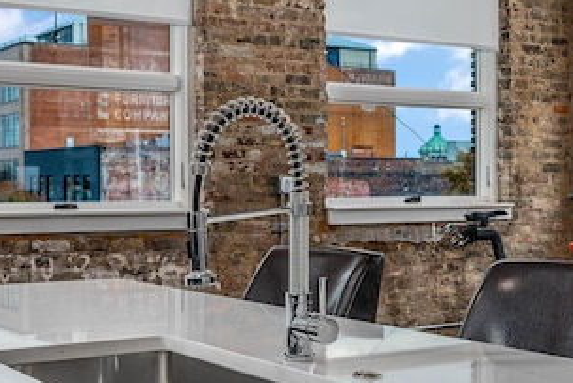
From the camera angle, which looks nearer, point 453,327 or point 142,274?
point 142,274

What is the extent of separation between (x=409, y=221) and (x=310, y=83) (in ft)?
3.56

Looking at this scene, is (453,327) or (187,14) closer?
(187,14)

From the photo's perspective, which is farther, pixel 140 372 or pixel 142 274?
pixel 142 274

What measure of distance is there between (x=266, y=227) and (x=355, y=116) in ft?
3.30

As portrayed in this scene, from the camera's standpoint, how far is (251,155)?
5527mm

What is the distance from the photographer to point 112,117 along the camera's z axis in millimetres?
5138

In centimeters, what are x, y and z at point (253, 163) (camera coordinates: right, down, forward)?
(-19, -16, 554)

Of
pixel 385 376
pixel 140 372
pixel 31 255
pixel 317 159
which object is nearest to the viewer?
pixel 385 376

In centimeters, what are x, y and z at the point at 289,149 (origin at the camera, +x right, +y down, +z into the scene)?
(0, -8, 198)

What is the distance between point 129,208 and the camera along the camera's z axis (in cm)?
509

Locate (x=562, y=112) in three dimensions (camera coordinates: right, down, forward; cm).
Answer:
(187, -54, 698)

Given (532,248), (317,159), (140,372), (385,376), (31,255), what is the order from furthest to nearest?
1. (532,248)
2. (317,159)
3. (31,255)
4. (140,372)
5. (385,376)

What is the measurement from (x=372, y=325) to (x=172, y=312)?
50cm

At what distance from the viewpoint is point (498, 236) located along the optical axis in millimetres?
5827

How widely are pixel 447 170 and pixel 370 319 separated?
13.7ft

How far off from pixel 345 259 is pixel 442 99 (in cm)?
400

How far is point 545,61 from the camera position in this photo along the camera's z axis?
6.87m

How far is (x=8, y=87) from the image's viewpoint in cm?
479

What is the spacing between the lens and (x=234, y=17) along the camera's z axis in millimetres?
5406

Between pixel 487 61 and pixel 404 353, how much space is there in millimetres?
5156

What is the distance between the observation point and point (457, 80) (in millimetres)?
6602

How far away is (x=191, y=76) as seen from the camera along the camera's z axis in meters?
5.33
